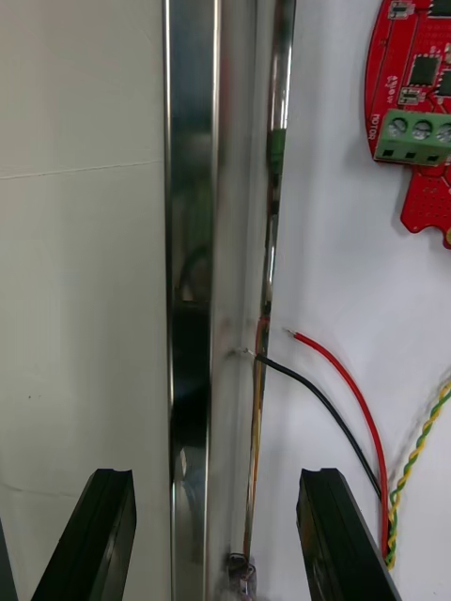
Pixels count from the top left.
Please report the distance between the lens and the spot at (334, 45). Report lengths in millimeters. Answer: 91 millimeters
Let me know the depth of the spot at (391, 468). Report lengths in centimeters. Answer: 12.4 centimeters
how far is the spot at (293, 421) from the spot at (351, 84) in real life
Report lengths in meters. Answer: 0.101 meters
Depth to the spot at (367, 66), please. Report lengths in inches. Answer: 3.6 inches
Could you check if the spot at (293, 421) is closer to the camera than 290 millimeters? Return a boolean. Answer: true
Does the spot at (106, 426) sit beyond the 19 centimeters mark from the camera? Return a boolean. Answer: false
